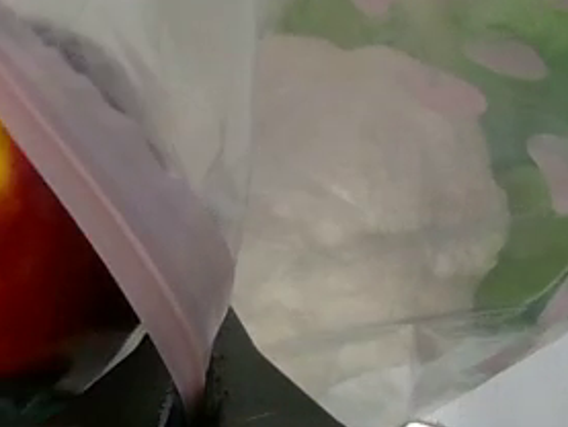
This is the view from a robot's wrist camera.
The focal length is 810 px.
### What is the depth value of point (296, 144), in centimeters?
33.8 centimeters

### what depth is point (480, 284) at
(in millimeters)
354 millimeters

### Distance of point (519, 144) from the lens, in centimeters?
34.9 centimeters

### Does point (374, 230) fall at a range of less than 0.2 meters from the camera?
No

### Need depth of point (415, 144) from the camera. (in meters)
0.348 meters

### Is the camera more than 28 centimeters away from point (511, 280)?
Yes

